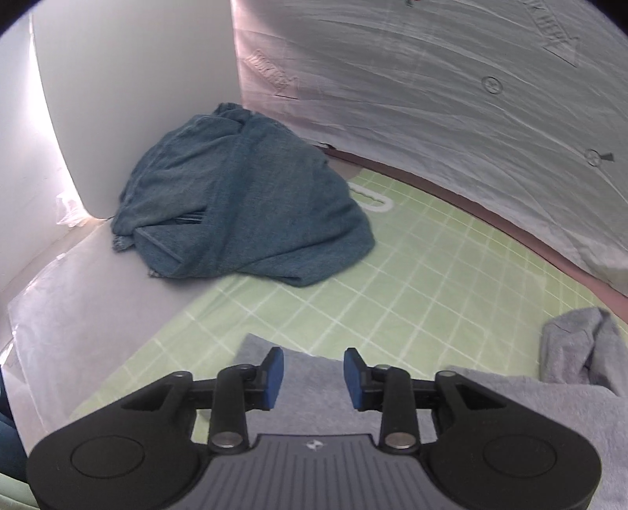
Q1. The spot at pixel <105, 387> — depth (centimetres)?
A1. 23.8 centimetres

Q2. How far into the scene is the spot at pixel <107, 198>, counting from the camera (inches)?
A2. 15.8 inches

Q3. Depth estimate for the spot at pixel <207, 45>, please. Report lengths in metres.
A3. 0.390 metres

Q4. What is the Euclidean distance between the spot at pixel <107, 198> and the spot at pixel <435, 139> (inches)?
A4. 22.7 inches

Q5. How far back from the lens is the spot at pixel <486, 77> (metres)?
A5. 0.291 metres

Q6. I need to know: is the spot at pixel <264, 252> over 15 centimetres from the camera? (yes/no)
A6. yes

